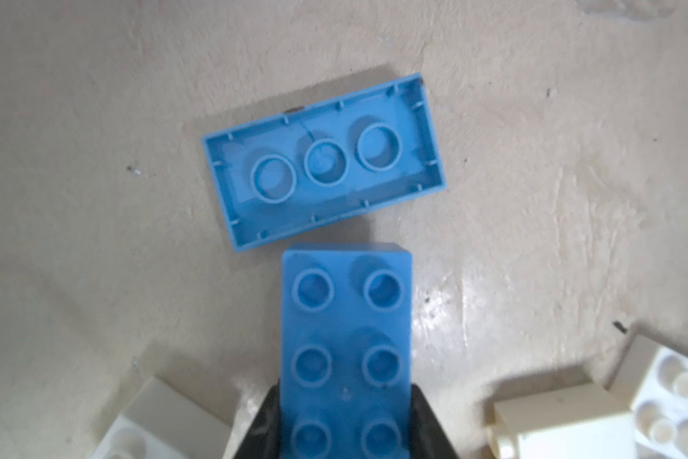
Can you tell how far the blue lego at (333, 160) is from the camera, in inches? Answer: ~3.9 inches
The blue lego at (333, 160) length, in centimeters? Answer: ~6.4 centimeters
